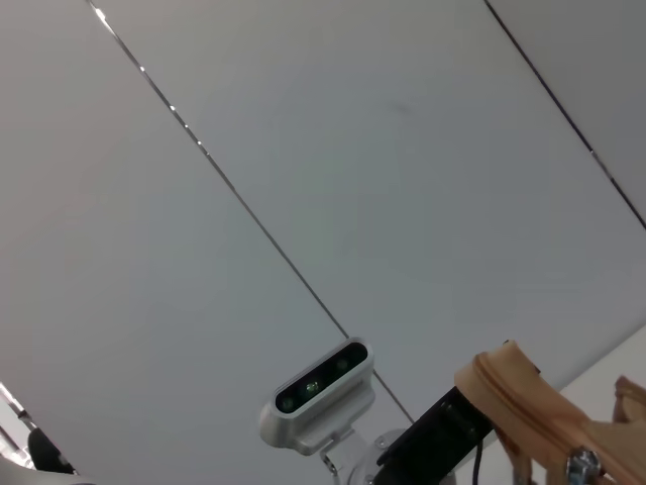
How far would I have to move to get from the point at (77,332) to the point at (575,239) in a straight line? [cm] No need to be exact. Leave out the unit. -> 67
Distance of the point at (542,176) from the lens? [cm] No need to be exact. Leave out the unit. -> 81
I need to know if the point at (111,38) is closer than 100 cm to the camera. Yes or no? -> Yes.
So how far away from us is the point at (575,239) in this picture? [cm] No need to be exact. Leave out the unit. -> 82
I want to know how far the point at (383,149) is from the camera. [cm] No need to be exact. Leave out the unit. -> 80
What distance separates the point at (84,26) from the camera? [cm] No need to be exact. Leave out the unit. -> 77
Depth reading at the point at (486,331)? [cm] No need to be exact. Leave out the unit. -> 82
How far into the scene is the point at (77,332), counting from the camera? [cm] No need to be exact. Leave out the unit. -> 80
